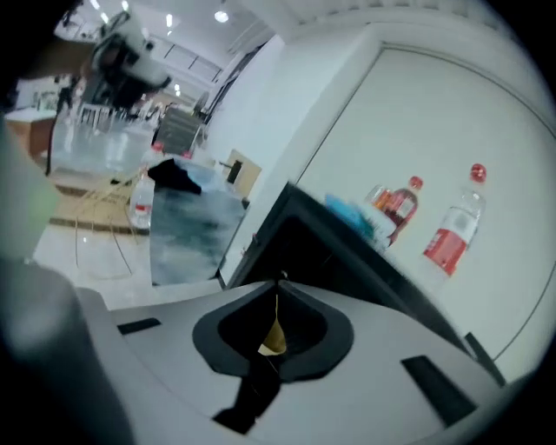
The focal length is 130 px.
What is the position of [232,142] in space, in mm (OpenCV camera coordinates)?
(-465, -809, 1184)

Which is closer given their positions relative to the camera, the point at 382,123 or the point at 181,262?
the point at 382,123

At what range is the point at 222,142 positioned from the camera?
136.5cm

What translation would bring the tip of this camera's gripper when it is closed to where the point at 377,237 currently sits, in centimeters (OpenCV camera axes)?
(14.8, -3.0, 5.3)

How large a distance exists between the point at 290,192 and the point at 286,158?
0.657 m

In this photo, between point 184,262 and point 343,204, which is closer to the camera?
point 343,204

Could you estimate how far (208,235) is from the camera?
2.532ft

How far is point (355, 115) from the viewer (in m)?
0.633

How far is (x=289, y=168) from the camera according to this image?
802 millimetres

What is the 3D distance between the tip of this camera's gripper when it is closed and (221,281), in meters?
1.211

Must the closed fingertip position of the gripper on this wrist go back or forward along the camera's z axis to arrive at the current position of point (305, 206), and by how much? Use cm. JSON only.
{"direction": "forward", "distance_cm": 5.5}

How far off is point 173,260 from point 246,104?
164.1cm

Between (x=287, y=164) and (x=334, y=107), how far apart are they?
20.45 inches

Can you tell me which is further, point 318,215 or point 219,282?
point 219,282

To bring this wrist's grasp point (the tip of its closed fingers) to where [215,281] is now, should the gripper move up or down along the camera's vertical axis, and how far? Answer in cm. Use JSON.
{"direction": "down", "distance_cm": 50.4}

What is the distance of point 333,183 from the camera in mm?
728

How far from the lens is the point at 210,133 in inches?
71.17

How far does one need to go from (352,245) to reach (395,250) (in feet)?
2.026

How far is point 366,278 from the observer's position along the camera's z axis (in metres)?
0.105

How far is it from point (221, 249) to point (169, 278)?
467 millimetres

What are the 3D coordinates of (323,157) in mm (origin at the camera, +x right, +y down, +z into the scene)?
(296, -411, 777)

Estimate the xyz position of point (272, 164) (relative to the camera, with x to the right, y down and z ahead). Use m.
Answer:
(-0.034, -0.340, 0.754)

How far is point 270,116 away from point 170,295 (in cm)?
153.9

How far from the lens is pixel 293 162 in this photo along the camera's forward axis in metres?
0.788

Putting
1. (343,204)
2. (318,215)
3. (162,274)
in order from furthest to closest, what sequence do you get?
(162,274) > (343,204) > (318,215)

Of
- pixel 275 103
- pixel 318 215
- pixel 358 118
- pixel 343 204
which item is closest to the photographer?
pixel 318 215

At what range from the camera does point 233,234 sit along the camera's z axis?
2.945ft
